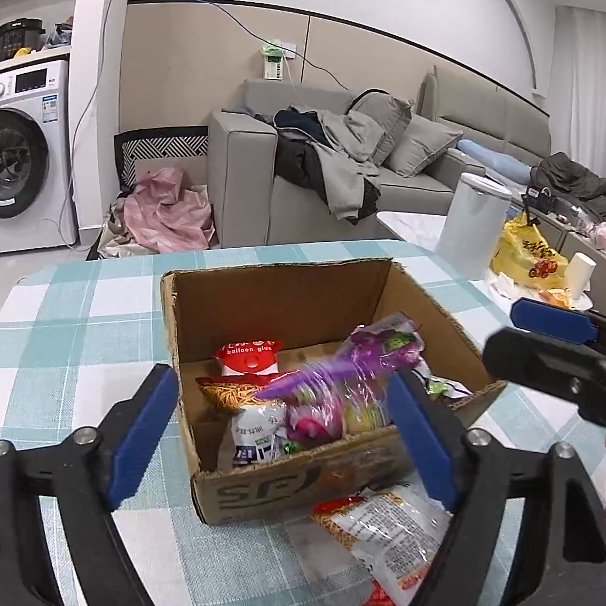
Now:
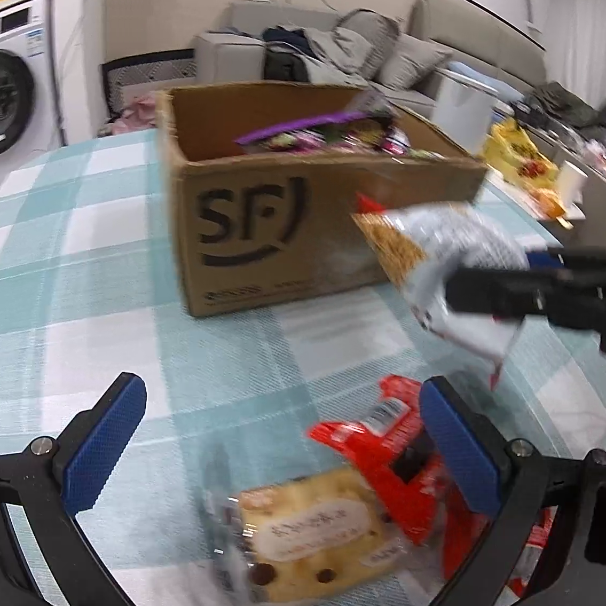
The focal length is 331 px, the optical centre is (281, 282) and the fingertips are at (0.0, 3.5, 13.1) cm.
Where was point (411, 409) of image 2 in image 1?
out of view
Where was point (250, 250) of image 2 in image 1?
[264, 500]
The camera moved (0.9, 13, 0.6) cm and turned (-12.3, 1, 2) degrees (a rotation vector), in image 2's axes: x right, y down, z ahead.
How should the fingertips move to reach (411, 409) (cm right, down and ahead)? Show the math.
Match in image 1: out of view, so can't triangulate
Depth ≈ 17.1 cm
Right of the camera ≈ 7.5 cm
Down from the camera ≈ 7.4 cm
Offset = (right, down, depth) − fingertips = (7.5, 7.4, 17.1) − (0.0, 3.5, 13.1) = (7.5, 3.9, 4.0) cm
If I closed now, would that point be between the fingertips? no
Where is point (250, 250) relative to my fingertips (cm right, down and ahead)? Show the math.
Match in image 1: (264, 500)
Lens distortion: too large to triangulate
Depth ≈ 22.0 cm
Right of the camera = (x − centre x) × depth ÷ focal length = (250 − 281) × 22.0 ÷ 331 = -2.1 cm
Down from the camera = (y − centre y) × depth ÷ focal length = (250 − 282) × 22.0 ÷ 331 = -2.1 cm
Offset = (right, down, depth) − fingertips = (-2.1, -2.1, 22.0) − (0.0, 3.5, 13.1) = (-2.1, -5.6, 8.9) cm
If I closed now, would that point be between the fingertips? no
